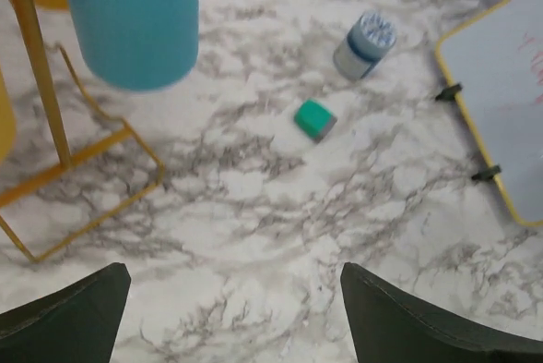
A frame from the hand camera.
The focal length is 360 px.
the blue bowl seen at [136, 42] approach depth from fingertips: 14.1 centimeters
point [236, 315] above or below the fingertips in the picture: below
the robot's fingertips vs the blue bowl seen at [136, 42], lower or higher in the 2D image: lower
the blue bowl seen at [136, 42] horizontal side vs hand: left
